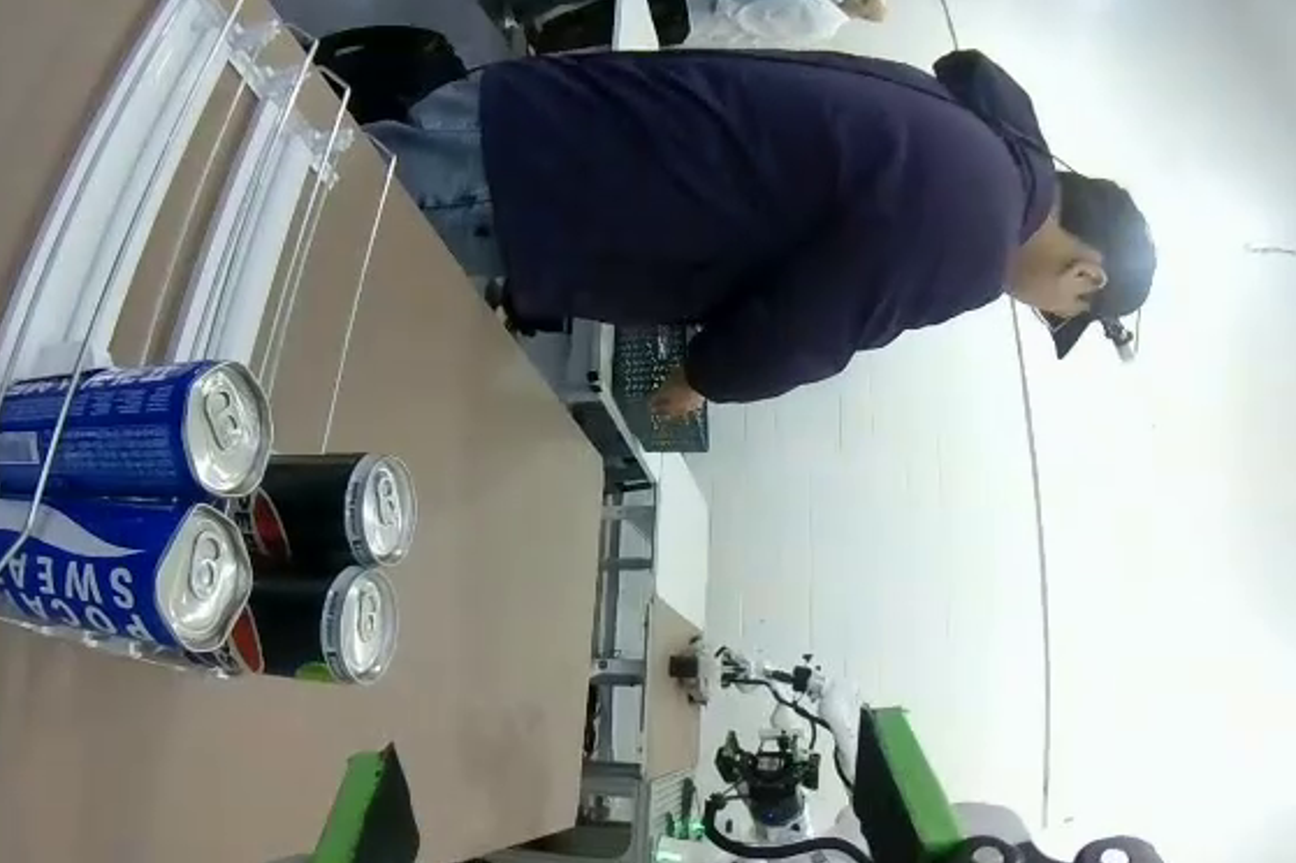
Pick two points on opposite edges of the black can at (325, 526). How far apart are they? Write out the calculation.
Real size ≈ 5.2 cm
Edges: (322, 457), (327, 569)
Apparent size = √((327 − 322)² + (569 − 457)²) = 112 px
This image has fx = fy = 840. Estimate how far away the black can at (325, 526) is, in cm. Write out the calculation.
Depth = focal length × real size / apparent size = 840 × 5.2 / 112 = 39.0 cm
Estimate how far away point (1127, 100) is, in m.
4.286
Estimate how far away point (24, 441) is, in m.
0.288
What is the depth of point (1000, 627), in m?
4.193
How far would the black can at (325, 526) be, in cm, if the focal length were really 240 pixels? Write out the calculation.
Depth = focal length × real size / apparent size = 240 × 5.2 / 112 = 11.1 cm
